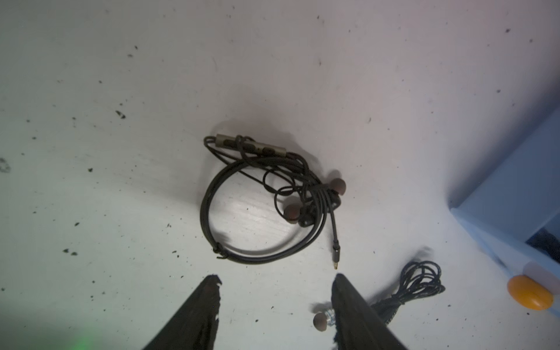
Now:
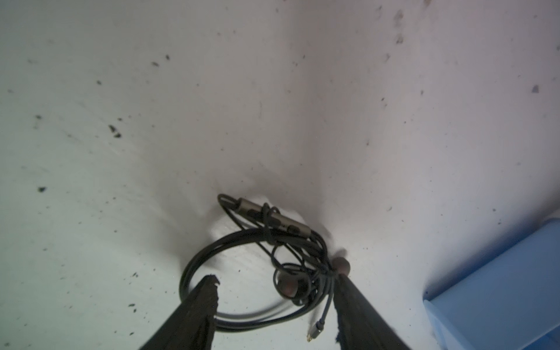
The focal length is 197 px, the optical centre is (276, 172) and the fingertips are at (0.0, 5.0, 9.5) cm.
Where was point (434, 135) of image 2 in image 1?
[386, 33]
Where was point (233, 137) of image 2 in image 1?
[202, 93]
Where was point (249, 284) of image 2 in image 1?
[260, 220]
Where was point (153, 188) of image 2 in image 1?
[159, 151]
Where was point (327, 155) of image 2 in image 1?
[285, 85]
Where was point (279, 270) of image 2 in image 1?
[277, 197]
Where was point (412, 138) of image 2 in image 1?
[363, 43]
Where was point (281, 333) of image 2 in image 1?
[307, 265]
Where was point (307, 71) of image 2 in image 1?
[241, 18]
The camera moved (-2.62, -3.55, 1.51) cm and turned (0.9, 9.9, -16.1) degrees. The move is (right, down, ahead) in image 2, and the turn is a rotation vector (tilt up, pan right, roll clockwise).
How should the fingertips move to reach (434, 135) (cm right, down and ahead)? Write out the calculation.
Same point in image 1: (386, 33)
Lens distortion: small
With the camera's turn undone = (386, 33) rotated by (-0.9, -9.9, 16.1) degrees = (374, 77)
Parallax in x = 374 - 434 = -60 px
Pixels from centre = 374 - 276 = 98 px
Depth = (focal length * move right - pixels from centre * move ahead) / parallax = (197 * (-2.62) - 98 * 1.51) / (-60) = (-516.14 - 147.98) / (-60) = -664.12 / (-60) = 11.1 cm
Right of the camera: about 8.9 cm
Down from the camera: about -1.9 cm
Offset = (right, down, depth) - fingertips = (8.9, -1.9, 11.1) - (0.0, 5.0, 9.5) = (8.9, -6.9, 1.6) cm
Would closing now pinch that exact spot? no
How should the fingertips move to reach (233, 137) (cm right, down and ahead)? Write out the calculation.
Same point in image 1: (202, 93)
Lens distortion: small
With the camera's turn undone = (202, 93) rotated by (-0.9, -9.9, 16.1) degrees = (188, 67)
Parallax in y = 67 - 137 = -70 px
Pixels from centre = 67 - 172 = -105 px
Depth = (focal length * move down - pixels from centre * move ahead) / parallax = (197 * (-3.55) - (-105) * 1.51) / (-70) = (-699.35 - (-158.55)) / (-70) = -540.8 / (-70) = 7.7 cm
Right of the camera = (x - centre x) * depth / focal length = (233 - 276) * 7.7 / 197 = -1.7 cm
Down from the camera = (y - centre y) * depth / focal length = (137 - 172) * 7.7 / 197 = -1.4 cm
Offset = (right, down, depth) - fingertips = (-1.7, -1.4, 7.7) - (0.0, 5.0, 9.5) = (-1.7, -6.4, -1.8) cm
Would closing now pinch that exact spot? no
